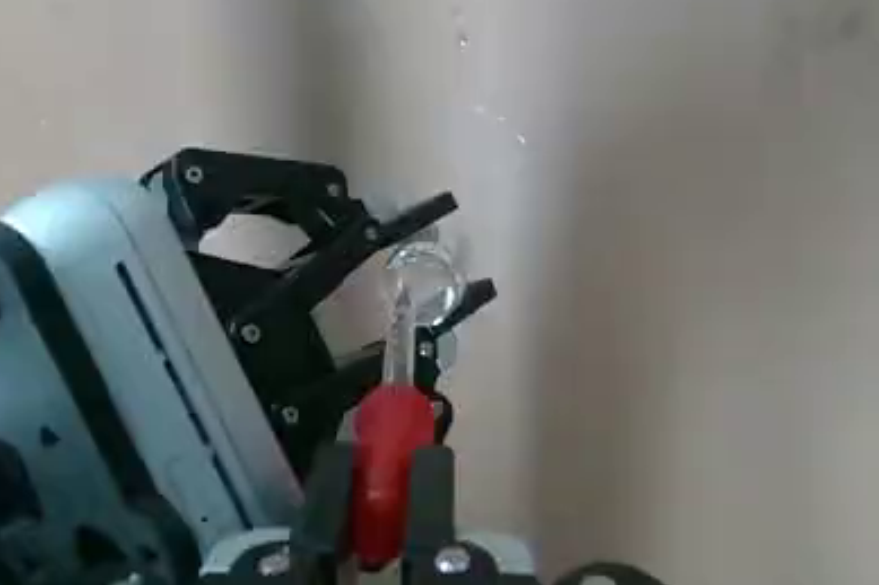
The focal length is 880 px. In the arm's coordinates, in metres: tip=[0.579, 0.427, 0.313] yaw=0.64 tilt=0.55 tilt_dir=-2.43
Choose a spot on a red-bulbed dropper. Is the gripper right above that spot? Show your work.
Red-bulbed dropper: pixel (392, 425)
Spot straight below the gripper: (758, 207)
Error right in the picture ≈ -0.001 m
Error up in the picture ≈ 0.011 m, ignoring height (the point only appears below the landing spot because of the viewpoint)
Picture right, in the arm's axes = (cos(yaw), sin(yaw)) = (cos(0.64), sin(0.64)) = (0.802, 0.597)
Picture up, in the arm's axes = (-sin(yaw), cos(yaw)) = (-0.597, 0.802)
Move = error right × picture right + error up × picture up = -0.001 × (0.802, 0.597) + 0.011 × (-0.597, 0.802) = (-0.007, 0.008) m
Target = tip + move = (0.579, 0.427) + (-0.007, 0.008) = (0.572, 0.435) m
Length of the move = √((-0.007)² + 0.008²) = 0.011 m
Lined up (within 0.02 m)? 0.011 < 0.02, so yes
